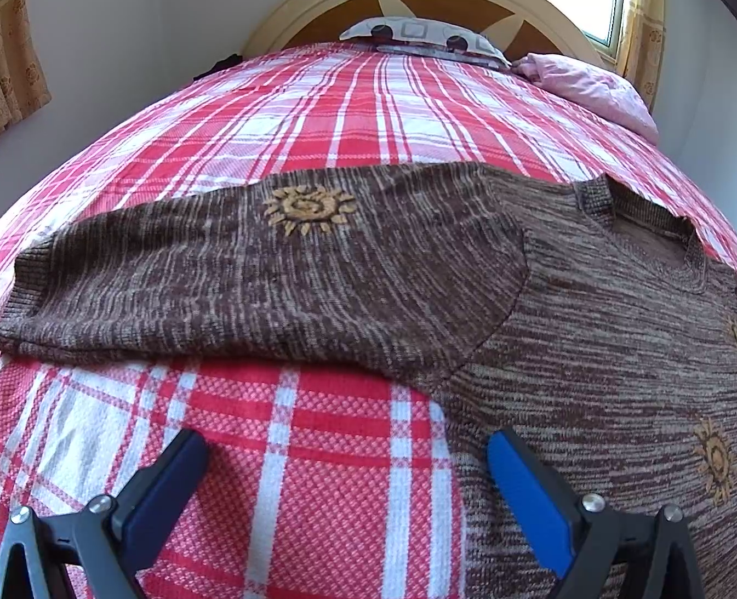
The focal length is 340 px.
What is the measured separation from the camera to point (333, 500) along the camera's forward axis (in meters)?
0.089

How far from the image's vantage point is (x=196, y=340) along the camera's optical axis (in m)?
0.116

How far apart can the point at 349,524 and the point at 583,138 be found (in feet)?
2.094

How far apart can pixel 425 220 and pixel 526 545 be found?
0.166m

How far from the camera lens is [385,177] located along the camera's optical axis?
0.725 feet

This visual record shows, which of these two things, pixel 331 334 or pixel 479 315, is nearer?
pixel 331 334

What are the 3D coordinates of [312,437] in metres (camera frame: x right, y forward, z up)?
(-0.018, 0.103, -0.045)

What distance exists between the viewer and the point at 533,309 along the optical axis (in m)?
0.145

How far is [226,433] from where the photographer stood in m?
0.100

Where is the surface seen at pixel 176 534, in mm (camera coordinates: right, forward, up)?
(-60, 73, -73)

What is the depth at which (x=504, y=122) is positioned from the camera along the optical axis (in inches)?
15.08

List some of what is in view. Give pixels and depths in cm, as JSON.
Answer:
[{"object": "red-and-white plaid bed", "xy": [333, 127], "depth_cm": 29.8}, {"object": "brown knit sweater", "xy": [602, 358], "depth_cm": 12.9}]

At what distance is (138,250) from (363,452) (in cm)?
16.3

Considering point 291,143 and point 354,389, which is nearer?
point 354,389

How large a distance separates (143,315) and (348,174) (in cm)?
16.2

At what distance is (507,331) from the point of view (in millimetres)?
136

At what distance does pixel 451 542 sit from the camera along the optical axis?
8.1 centimetres

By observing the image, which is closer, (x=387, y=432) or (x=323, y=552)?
(x=323, y=552)
